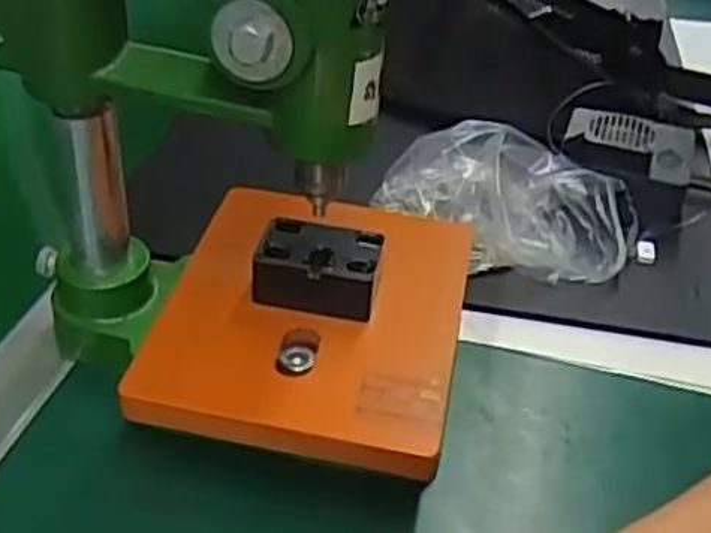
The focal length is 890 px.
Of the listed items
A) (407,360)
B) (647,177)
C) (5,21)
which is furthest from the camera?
(647,177)

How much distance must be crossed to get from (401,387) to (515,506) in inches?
2.95

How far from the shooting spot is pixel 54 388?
0.43 m

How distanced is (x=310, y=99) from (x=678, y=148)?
0.31 m

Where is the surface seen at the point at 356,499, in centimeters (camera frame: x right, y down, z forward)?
(0.1, 9.8, 37.6)

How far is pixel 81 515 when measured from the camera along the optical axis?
1.184 ft

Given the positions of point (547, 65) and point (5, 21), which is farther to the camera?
point (547, 65)

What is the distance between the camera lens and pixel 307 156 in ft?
1.13

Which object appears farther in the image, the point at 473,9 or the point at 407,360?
the point at 473,9

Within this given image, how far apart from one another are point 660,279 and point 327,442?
247 mm

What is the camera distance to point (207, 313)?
1.299ft

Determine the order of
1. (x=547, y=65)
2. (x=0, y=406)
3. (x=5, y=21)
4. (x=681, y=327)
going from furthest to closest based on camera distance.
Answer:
(x=547, y=65), (x=681, y=327), (x=0, y=406), (x=5, y=21)

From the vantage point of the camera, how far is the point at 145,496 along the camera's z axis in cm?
36.7

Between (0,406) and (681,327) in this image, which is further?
(681,327)

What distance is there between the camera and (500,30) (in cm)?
64.2

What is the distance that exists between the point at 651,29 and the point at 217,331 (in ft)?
1.55

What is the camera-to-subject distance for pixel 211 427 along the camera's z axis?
1.175 ft

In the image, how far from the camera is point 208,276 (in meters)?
0.42

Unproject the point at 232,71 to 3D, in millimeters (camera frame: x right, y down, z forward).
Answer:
(-44, -70, 318)

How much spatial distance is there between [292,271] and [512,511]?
139mm

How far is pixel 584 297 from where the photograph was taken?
489 millimetres

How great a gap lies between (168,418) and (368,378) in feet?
0.28

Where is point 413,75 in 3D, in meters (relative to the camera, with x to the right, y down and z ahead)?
(0.041, -0.135, 0.635)
